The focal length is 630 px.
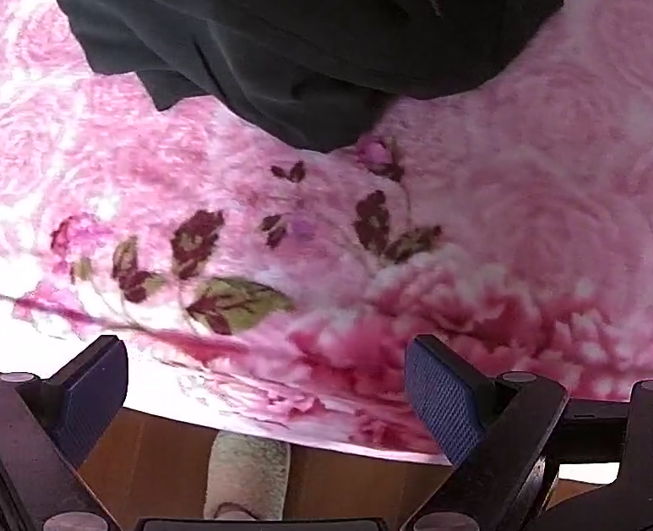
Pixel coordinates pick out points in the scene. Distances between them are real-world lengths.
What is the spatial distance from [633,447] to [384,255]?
0.404 meters

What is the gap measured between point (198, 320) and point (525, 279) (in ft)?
0.822

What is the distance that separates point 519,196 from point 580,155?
0.065 m

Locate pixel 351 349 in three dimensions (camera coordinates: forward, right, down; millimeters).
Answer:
(461, 19, 61)

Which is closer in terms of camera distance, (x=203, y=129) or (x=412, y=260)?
(x=412, y=260)

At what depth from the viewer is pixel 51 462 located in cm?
7.1

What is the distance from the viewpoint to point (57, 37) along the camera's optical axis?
64.6cm

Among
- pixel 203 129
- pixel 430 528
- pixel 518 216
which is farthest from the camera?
pixel 203 129

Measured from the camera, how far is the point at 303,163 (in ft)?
1.716

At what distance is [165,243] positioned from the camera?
0.518m

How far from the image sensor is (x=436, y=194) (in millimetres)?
488

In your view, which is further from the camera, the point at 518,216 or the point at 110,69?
the point at 110,69

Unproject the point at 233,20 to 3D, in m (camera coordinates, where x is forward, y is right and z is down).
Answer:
(0.458, -0.070, -0.187)

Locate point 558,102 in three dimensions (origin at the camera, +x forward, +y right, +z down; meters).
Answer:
(0.498, 0.198, -0.132)

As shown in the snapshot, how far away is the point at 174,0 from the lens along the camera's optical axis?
465mm

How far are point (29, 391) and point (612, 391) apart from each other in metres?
0.413

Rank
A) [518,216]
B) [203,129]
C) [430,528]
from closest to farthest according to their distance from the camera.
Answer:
[430,528] → [518,216] → [203,129]

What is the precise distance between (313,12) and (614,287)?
30.2cm

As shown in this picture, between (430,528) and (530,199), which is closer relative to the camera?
(430,528)

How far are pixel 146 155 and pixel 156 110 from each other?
49 millimetres

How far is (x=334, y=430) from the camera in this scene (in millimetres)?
488

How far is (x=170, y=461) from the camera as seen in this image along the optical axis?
112.4cm

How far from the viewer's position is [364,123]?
49.8 centimetres
